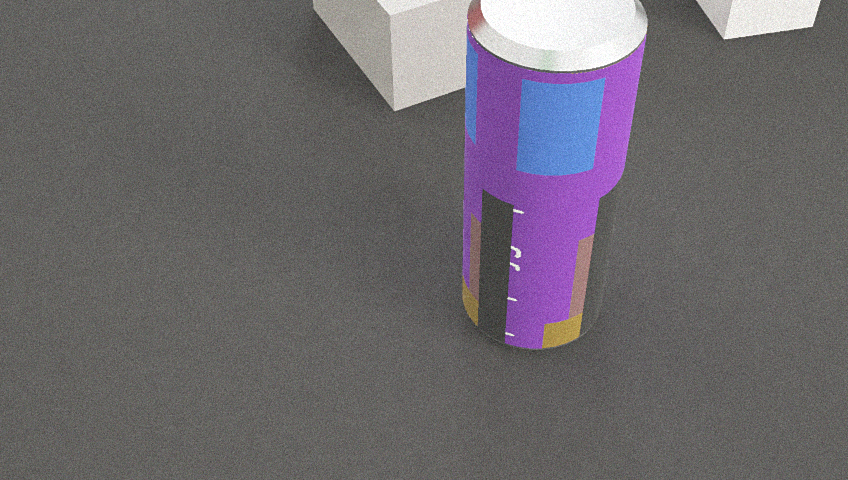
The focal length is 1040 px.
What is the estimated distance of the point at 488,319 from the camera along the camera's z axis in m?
0.378

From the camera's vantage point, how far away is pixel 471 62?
310mm

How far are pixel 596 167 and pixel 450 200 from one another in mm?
128

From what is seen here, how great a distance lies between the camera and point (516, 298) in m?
0.361

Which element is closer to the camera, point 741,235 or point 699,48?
point 741,235

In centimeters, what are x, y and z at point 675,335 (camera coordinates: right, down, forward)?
(9.4, 3.6, 38.9)

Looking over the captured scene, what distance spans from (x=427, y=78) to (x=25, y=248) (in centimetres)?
19.0

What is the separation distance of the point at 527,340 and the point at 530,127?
3.91 inches

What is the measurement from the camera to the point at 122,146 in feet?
1.535

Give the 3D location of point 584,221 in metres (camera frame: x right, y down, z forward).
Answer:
(0.052, -0.006, 0.336)

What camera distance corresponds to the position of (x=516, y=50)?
0.292m

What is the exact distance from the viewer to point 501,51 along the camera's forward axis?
0.964 ft

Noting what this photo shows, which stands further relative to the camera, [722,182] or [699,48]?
[699,48]

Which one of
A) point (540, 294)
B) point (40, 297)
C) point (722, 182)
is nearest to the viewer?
point (540, 294)

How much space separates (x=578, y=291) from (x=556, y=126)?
7.9 centimetres

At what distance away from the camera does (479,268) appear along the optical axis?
364mm

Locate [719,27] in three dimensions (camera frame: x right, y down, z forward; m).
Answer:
(0.147, -0.106, 0.519)

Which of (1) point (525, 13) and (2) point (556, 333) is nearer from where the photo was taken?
(1) point (525, 13)

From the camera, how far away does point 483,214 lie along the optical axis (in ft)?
1.127

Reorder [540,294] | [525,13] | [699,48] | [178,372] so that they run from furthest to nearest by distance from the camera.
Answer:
[699,48] > [178,372] > [540,294] > [525,13]

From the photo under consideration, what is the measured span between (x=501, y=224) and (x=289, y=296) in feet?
0.345

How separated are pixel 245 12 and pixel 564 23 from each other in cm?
28.2

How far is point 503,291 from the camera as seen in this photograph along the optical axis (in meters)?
0.362
